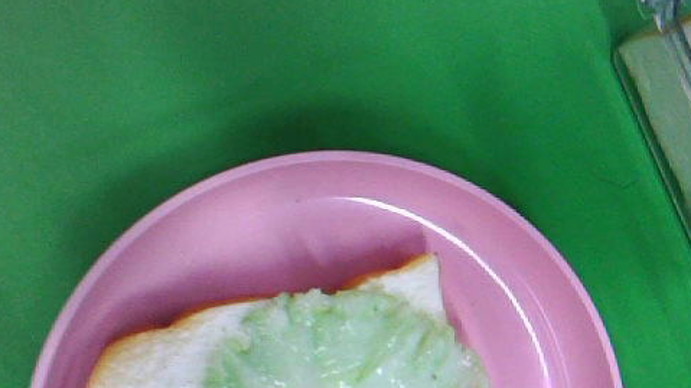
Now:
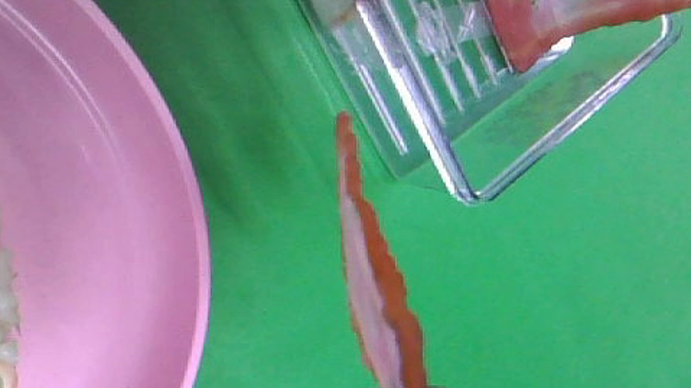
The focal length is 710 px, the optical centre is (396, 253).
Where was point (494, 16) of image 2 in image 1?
out of view
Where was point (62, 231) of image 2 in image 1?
out of view
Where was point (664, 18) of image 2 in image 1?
out of view
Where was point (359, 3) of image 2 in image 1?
out of view
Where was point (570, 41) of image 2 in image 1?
out of view
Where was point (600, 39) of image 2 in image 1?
out of view
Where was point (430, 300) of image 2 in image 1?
out of view
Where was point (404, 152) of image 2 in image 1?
out of view
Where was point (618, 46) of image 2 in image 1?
out of view
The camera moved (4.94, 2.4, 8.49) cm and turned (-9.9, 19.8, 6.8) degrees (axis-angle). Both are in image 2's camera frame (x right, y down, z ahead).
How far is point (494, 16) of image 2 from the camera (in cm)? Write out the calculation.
Match in image 1: out of view, so can't triangulate
Depth by eye: about 29.8 cm
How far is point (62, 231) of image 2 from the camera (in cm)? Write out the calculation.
Match in image 1: out of view, so can't triangulate
Depth by eye: about 20.9 cm
